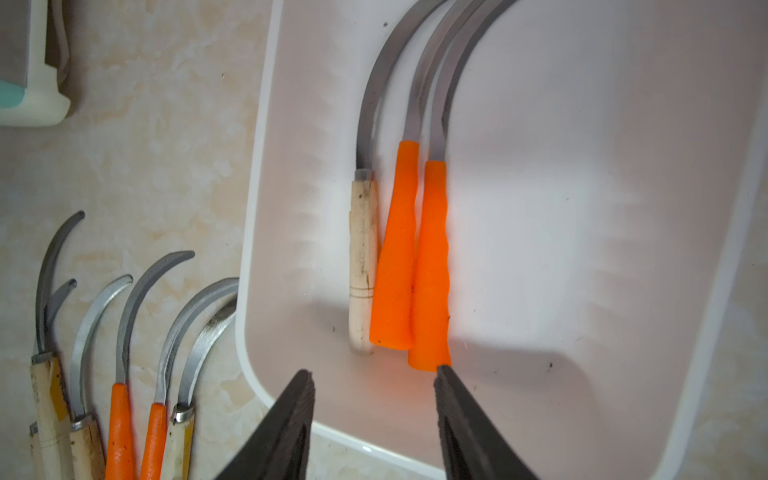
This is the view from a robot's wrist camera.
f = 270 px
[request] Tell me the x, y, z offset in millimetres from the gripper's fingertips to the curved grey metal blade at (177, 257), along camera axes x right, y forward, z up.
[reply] -203, 179, 27
